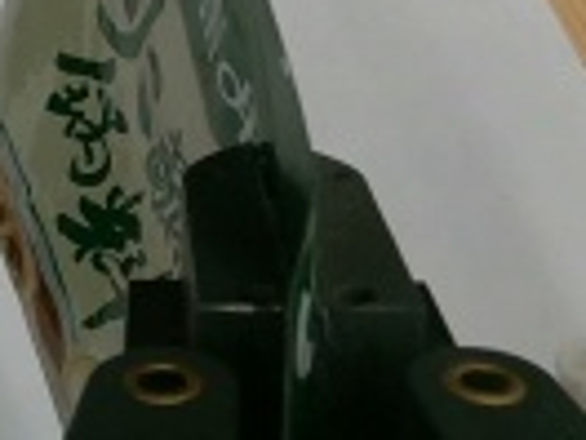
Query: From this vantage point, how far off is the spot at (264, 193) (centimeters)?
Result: The depth is 10 cm.
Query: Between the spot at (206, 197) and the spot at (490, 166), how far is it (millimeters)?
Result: The distance is about 338 mm.
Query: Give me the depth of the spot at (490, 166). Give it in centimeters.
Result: Looks like 42 cm.
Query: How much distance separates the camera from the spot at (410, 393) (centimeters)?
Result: I'd estimate 7 cm.
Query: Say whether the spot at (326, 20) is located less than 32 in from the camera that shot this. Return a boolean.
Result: True
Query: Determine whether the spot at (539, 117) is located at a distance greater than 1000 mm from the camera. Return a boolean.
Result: False
